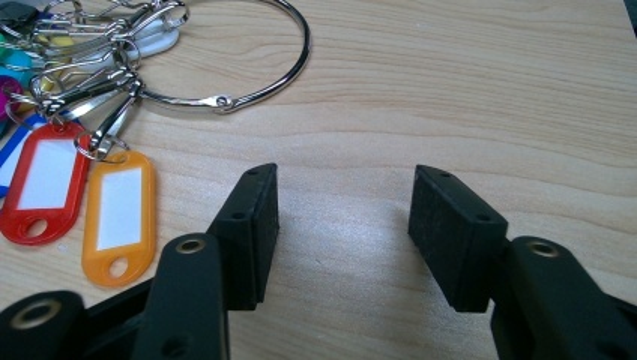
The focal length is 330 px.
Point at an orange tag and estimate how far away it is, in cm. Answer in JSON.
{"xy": [117, 251], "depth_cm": 10.2}
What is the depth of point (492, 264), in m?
0.07
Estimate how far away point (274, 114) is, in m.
0.14
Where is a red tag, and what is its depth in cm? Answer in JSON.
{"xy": [41, 209], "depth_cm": 10.9}
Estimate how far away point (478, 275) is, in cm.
7.0
